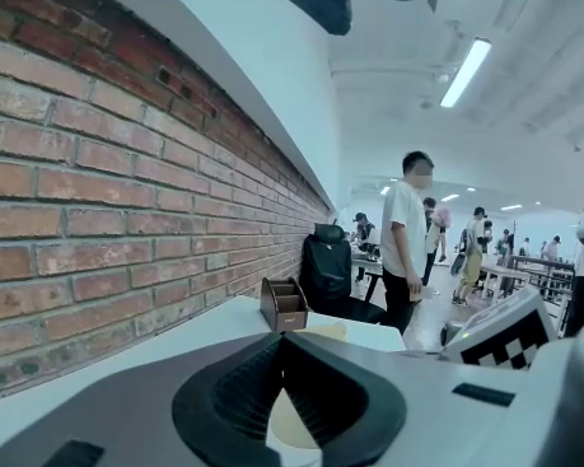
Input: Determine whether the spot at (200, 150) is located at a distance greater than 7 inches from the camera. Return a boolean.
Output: true
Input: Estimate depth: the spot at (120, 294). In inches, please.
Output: Looks like 11.2 inches.
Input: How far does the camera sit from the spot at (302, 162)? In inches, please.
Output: Somewhere near 40.9 inches.
